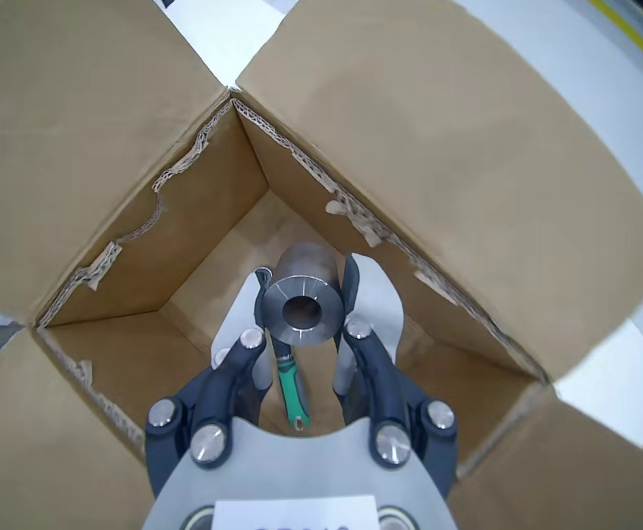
Between the green handle at pixel x=292, y=388 and the grey metal cylinder at pixel x=302, y=303, which is further from where the shot was taken? the green handle
So how far away from us is the box floor at pixel x=230, y=260 in this picture, in millimeters? 312 mm
Estimate the real-world distance between the box floor at pixel x=230, y=260 and the green handle at pixel x=292, y=388. Measure in millimeters. 172 mm
Please verify whether the lens is less than 70 mm from point x=427, y=103. Write 1 for yes and 0 for no. 0
Find the depth of point x=312, y=197. Measure in millimeters. 221 mm
